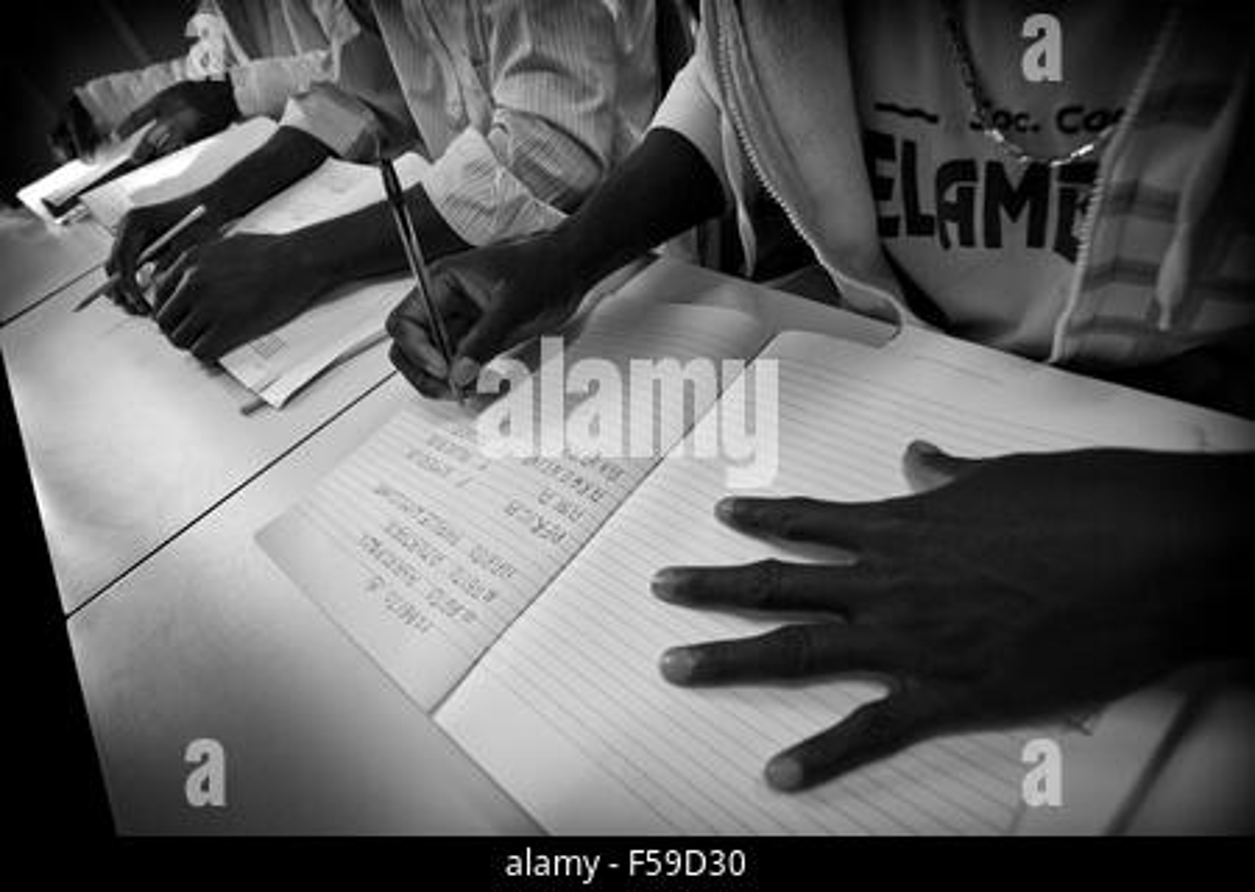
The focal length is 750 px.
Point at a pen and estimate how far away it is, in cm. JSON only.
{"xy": [416, 266], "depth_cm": 36.8}
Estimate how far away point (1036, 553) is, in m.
0.259
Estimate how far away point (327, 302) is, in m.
0.486
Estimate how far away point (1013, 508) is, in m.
0.268
